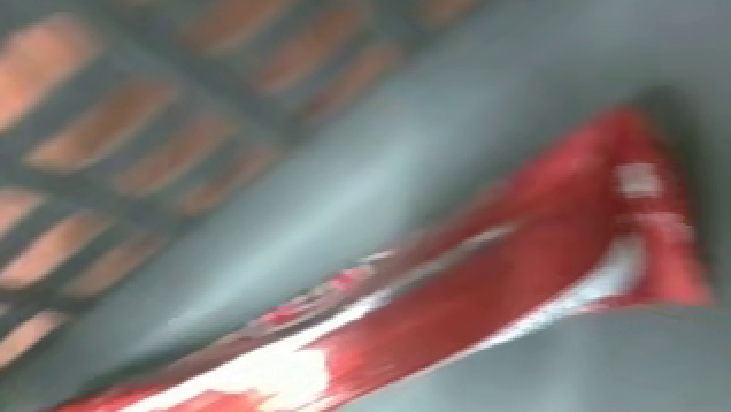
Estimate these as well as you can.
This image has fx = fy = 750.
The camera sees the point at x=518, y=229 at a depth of 17.7 centimetres.
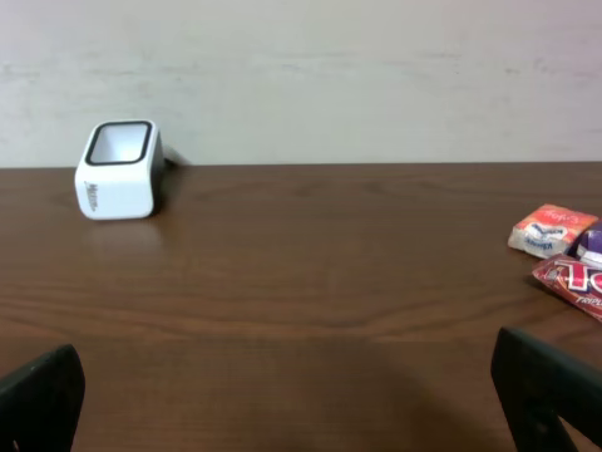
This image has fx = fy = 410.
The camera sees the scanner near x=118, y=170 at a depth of 44.9 centimetres.
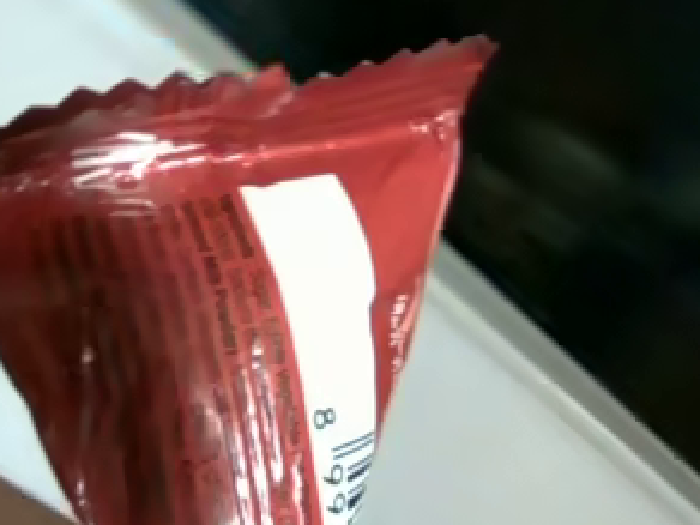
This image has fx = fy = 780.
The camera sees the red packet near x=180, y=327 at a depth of 6.1 centimetres.
